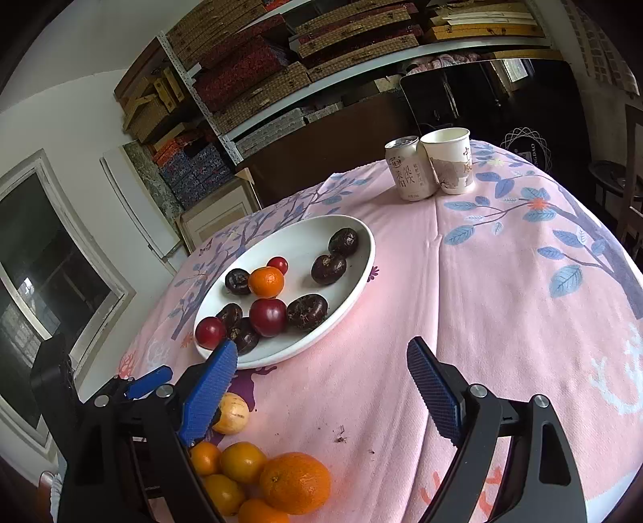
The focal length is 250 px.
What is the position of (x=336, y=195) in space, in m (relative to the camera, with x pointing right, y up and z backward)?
(0.026, 0.160, -0.487)

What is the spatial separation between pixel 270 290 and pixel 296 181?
100.1 centimetres

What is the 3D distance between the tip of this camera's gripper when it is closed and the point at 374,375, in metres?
0.076

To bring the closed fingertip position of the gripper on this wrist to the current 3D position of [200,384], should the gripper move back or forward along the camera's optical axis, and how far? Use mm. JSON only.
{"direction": "back", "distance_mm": 52}

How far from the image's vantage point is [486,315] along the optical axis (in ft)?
0.529

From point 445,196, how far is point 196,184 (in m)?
1.518

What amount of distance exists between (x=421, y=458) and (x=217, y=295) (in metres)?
0.337

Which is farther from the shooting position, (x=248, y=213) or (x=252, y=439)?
(x=248, y=213)

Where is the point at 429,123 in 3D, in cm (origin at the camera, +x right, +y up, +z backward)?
(43.4, 61.5, -80.4)

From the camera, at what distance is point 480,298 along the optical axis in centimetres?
17.5

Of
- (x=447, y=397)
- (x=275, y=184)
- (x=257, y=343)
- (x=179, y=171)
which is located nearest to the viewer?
(x=447, y=397)

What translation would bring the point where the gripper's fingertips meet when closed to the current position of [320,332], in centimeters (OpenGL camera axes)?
(-0.4, -0.9, -6.5)

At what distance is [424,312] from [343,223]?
0.178m

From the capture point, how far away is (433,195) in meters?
0.331

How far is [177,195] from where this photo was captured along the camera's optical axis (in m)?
1.428

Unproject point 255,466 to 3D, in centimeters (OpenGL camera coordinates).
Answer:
(-4.8, -13.6, -13.3)

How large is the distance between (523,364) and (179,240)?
1.766 meters

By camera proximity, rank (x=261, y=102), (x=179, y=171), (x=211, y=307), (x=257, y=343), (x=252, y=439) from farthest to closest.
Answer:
(x=179, y=171) → (x=261, y=102) → (x=211, y=307) → (x=257, y=343) → (x=252, y=439)

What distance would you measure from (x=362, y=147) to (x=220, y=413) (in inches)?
43.69

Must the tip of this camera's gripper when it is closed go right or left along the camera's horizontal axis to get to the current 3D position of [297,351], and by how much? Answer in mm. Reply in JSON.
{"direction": "left", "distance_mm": 22}

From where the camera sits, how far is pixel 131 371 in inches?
13.88

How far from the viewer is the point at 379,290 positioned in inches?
9.66

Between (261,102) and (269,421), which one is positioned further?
(261,102)

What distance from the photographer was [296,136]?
1044 millimetres

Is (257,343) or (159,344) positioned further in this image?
(159,344)

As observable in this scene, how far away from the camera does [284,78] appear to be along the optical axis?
2.800ft

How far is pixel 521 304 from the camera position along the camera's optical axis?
0.481ft
